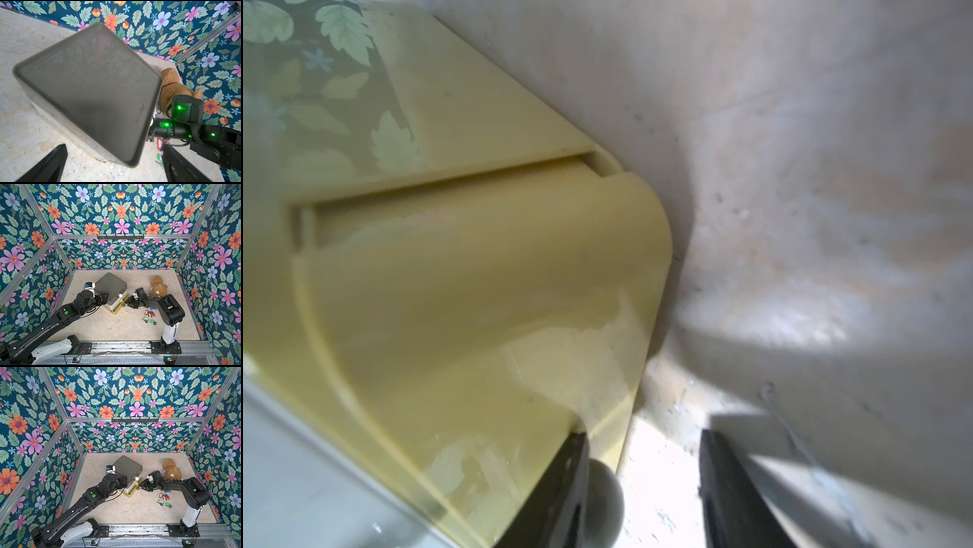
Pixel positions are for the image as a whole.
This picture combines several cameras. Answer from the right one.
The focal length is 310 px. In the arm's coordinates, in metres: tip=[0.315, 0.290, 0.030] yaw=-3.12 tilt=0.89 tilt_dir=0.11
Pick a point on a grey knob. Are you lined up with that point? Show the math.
Grey knob: pixel (604, 503)
Spot straight below the gripper: (681, 413)
Error right in the picture ≈ -0.001 m
Error up in the picture ≈ -0.016 m
Picture right, in the arm's axes = (cos(yaw), sin(yaw)) = (cos(-3.12), sin(-3.12)) = (-1.000, -0.022)
Picture up, in the arm's axes = (-sin(yaw), cos(yaw)) = (0.022, -1.000)
Move = error right × picture right + error up × picture up = -0.001 × (-1.000, -0.022) + (-0.016) × (0.022, -1.000) = (0.001, 0.016) m
Target = tip + move = (0.315, 0.290) + (0.001, 0.016) = (0.316, 0.306) m
Length of the move = √(0.001² + 0.016²) = 0.016 m
Lined up (within 0.02 m)? 0.016 < 0.02, so yes
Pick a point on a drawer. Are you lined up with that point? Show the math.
Drawer: pixel (464, 290)
Spot straight below the gripper: (681, 413)
Error right in the picture ≈ -0.007 m
Error up in the picture ≈ 0.063 m
Picture right, in the arm's axes = (cos(yaw), sin(yaw)) = (cos(-3.12), sin(-3.12)) = (-1.000, -0.022)
Picture up, in the arm's axes = (-sin(yaw), cos(yaw)) = (0.022, -1.000)
Move = error right × picture right + error up × picture up = -0.007 × (-1.000, -0.022) + 0.063 × (0.022, -1.000) = (0.008, -0.063) m
Target = tip + move = (0.315, 0.290) + (0.008, -0.063) = (0.323, 0.227) m
Length of the move = √(0.008² + (-0.063)²) = 0.064 m
Lined up (within 0.02 m)? 0.064 ≥ 0.02, so no
